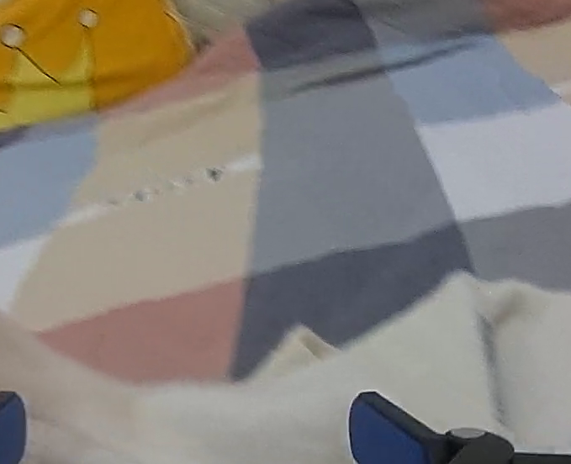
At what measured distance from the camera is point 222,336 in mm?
422

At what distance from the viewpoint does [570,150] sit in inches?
19.81

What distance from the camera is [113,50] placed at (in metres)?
1.021

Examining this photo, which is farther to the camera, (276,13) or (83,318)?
(276,13)

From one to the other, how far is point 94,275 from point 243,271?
15.9 centimetres

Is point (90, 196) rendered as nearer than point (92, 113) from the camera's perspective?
Yes

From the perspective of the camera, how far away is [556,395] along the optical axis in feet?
0.880

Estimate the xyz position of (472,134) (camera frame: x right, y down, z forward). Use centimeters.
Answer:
(17.9, -9.2, 57.0)

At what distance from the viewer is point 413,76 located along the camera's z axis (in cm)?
72.6

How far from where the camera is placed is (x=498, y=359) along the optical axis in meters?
0.287

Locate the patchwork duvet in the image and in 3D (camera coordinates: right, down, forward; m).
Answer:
[473, 171], at (0.161, -0.052, 0.512)

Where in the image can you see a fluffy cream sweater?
(229, 456)

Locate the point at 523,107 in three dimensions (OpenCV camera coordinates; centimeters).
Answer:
(24.5, -12.7, 59.6)

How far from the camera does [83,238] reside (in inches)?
24.60

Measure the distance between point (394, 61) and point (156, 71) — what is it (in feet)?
1.458

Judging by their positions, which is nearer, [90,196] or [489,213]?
[489,213]

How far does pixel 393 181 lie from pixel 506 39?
1.196ft

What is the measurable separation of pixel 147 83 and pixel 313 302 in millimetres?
711

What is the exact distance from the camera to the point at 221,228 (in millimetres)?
552
